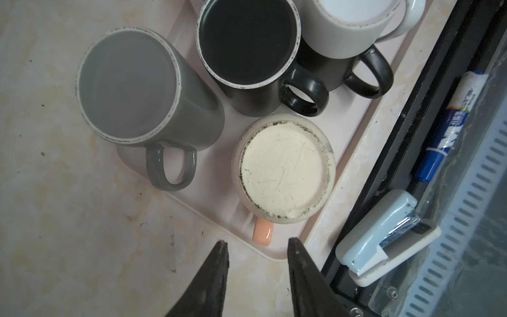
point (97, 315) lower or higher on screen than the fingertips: lower
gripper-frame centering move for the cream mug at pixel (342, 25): 62 millimeters to the right, 106 millimeters up
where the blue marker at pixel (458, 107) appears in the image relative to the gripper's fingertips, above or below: above
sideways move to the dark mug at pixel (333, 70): 77 millimeters to the right
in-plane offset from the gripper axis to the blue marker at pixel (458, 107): 231 millimeters to the right, 39 millimeters up
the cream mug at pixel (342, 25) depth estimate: 125 millimeters
